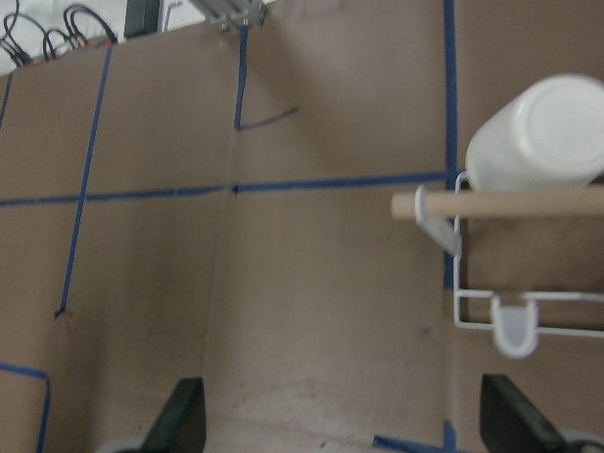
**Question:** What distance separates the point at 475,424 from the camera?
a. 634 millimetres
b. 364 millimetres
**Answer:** b. 364 millimetres

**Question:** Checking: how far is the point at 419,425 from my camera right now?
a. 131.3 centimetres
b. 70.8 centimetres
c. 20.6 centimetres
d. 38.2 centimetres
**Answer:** d. 38.2 centimetres

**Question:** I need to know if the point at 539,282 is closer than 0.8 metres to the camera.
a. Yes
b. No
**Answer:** a. Yes

